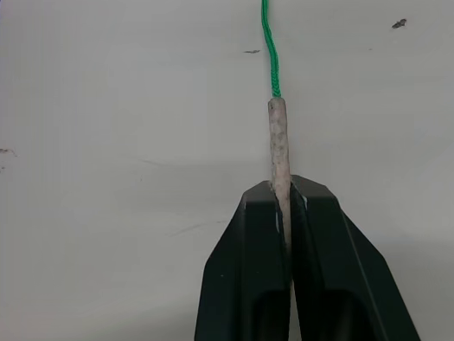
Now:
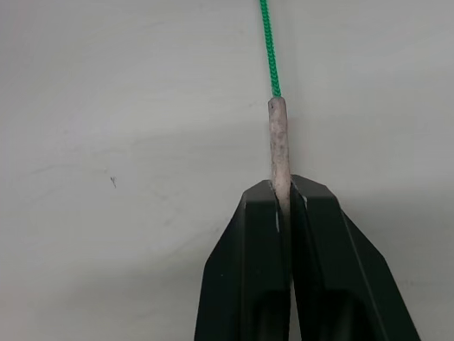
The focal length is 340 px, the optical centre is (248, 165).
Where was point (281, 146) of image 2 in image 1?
moved
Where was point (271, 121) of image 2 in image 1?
moved
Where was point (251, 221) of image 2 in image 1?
on the gripper
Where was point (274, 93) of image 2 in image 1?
moved
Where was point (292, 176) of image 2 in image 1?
on the gripper
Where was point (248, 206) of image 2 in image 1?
on the gripper
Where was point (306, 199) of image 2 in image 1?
on the gripper
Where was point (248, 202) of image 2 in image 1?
on the gripper
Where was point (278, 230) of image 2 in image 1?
on the gripper
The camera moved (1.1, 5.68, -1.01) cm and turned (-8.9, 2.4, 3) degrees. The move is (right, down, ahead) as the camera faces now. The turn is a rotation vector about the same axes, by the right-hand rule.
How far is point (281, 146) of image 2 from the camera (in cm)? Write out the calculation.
Same point in image 1: it moved, so can't triangulate
Depth: about 10.1 cm
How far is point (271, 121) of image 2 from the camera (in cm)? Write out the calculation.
Same point in image 1: it moved, so can't triangulate
Depth: about 10.2 cm
